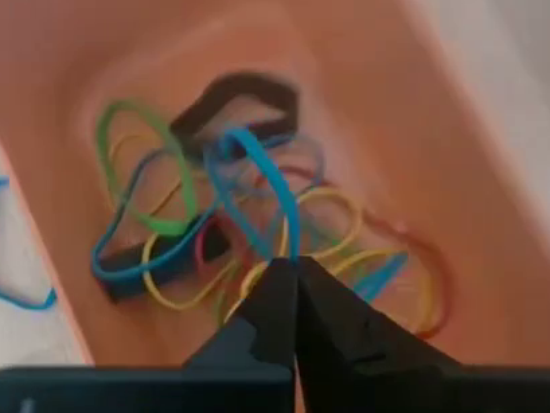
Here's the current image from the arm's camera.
is point [49, 81] nearer to camera compared to point [367, 398]

No.

From where this photo was taken, how far away is point [354, 402]? I need it in centimeters. Tell me briefly.

Approximately 6.1cm.

Less than 20cm between the lens and point [47, 263]?

Yes.

How far into the scene is point [4, 320], counting from the camera? I need it in centimeters. Tell me briefly.

Roughly 20.1cm from the viewpoint.

